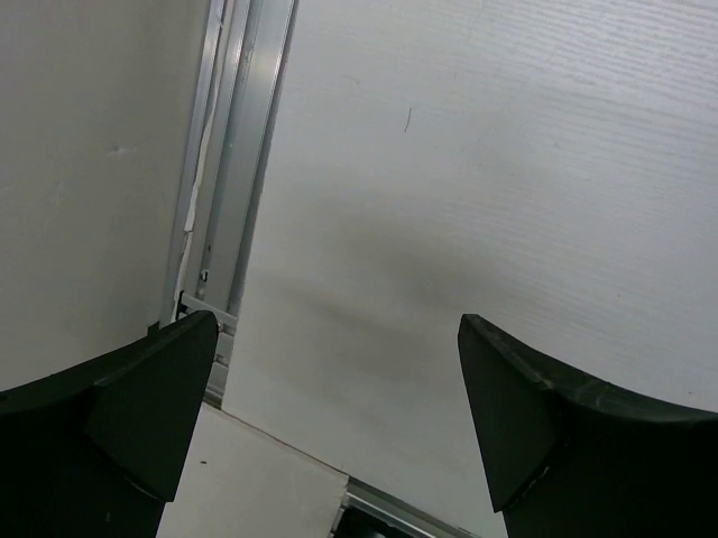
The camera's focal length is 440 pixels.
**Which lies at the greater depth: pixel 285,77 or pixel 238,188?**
pixel 238,188

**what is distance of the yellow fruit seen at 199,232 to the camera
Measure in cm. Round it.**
not in this picture

